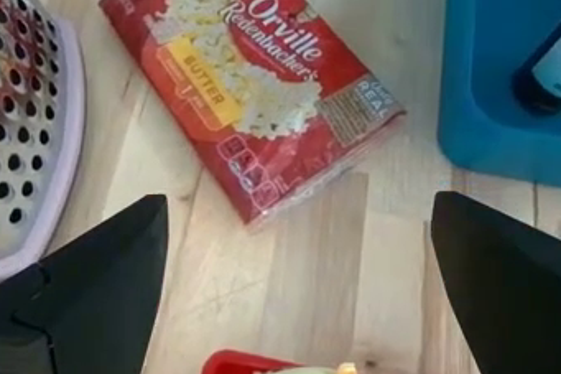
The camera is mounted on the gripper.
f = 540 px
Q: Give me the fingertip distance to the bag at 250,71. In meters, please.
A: about 0.193 m
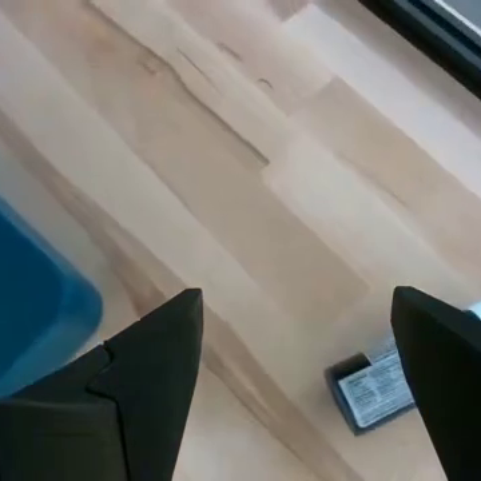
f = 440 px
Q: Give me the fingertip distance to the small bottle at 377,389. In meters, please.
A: about 0.115 m
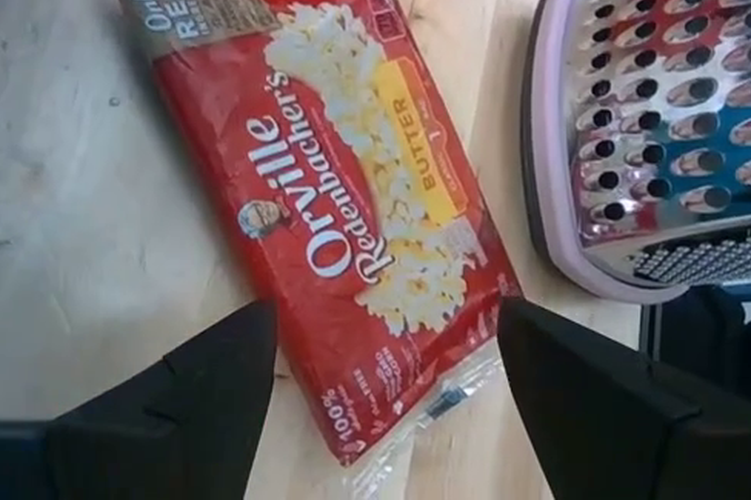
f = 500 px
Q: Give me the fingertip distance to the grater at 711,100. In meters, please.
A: about 0.145 m
